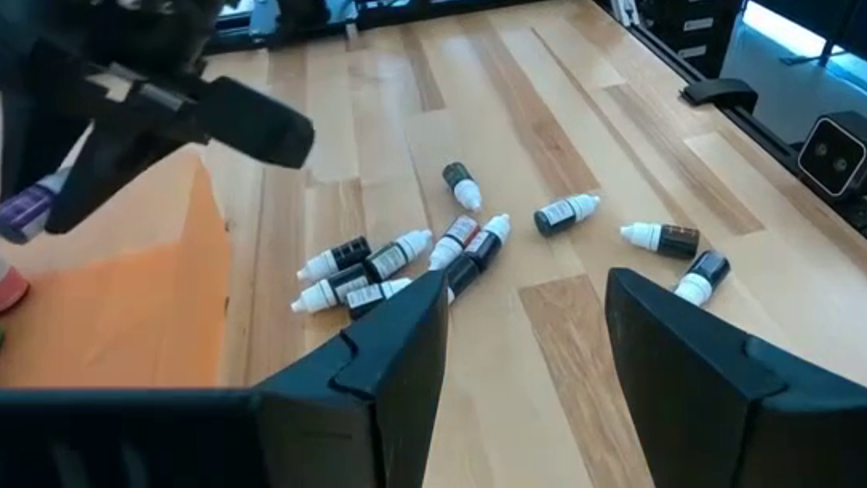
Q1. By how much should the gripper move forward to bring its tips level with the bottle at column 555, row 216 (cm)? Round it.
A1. 23 cm or so.

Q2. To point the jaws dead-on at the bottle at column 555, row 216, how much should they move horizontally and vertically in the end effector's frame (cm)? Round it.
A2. Move 4 cm right and 7 cm down.

